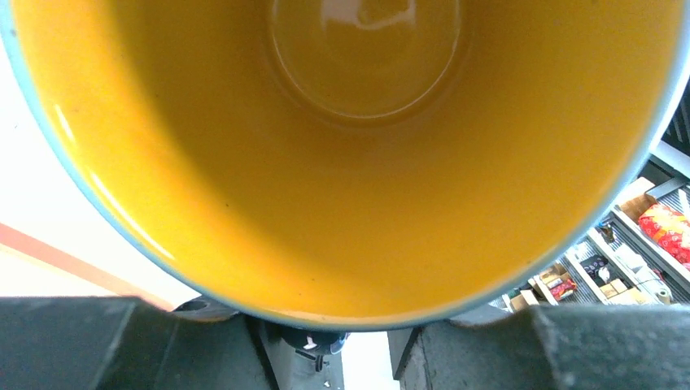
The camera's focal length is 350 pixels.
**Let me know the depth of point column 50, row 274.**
~0.31 m

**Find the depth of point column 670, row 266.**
~3.00 m

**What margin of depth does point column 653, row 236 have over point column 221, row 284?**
~3.13 m

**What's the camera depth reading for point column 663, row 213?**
~3.24 m

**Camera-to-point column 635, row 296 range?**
~3.05 m

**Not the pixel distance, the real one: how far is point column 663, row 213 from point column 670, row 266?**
~0.54 m

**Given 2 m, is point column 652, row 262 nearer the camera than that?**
no

